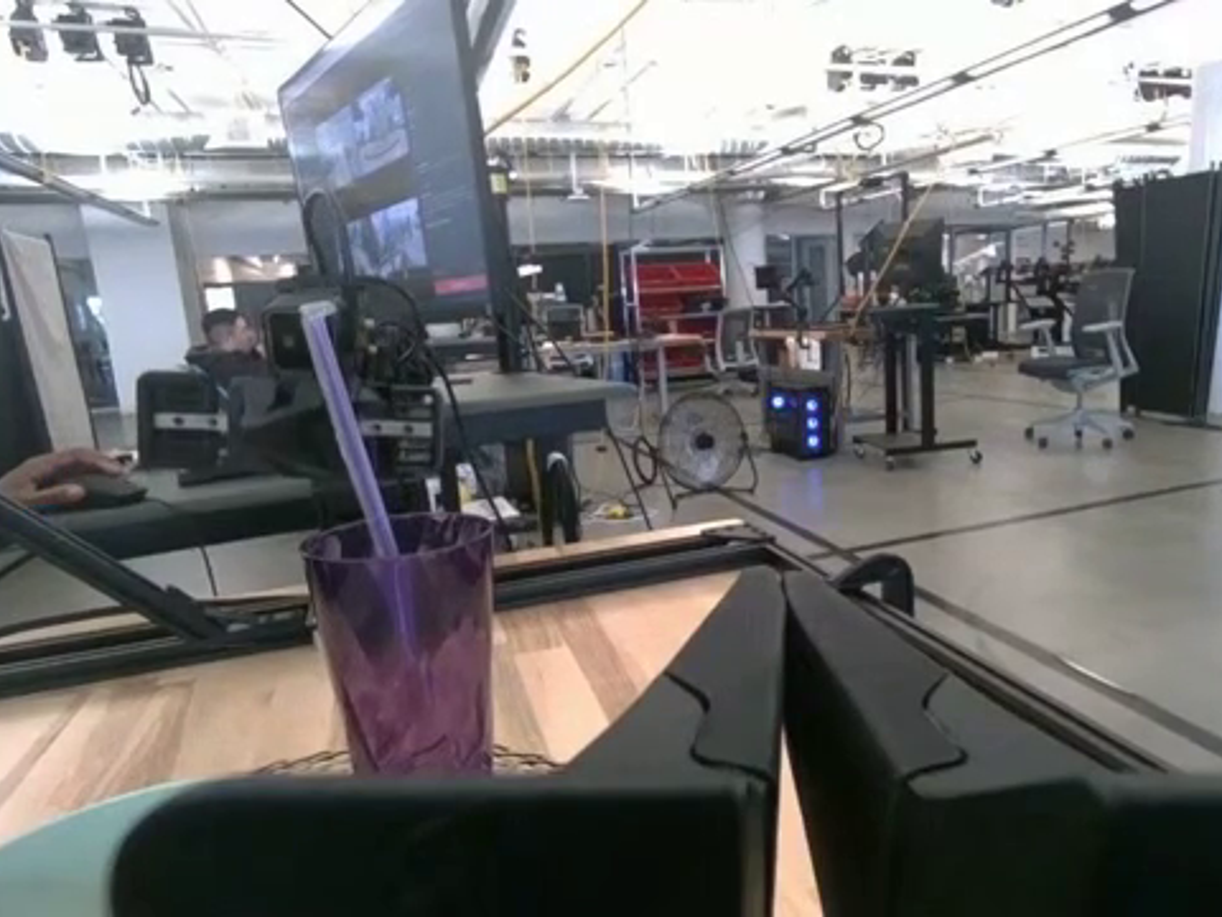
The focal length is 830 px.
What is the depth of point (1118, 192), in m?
5.435
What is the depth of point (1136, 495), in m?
3.946
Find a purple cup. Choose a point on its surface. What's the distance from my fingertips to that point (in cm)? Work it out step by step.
Where the fingertips would meet: pixel (783, 602), depth ≈ 10.9 cm
Purple cup: pixel (403, 607), depth ≈ 37.1 cm
Forward = object depth - fingertip depth = 37.1 - 10.9 = 26.2 cm
Right of the fingertips ≈ -14.6 cm
Down from the fingertips ≈ 4.7 cm
Distance = √(forward² + right² + down²) = √(26.2² + (-14.6)² + 4.7²) = 30.4 cm
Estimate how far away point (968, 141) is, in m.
5.992
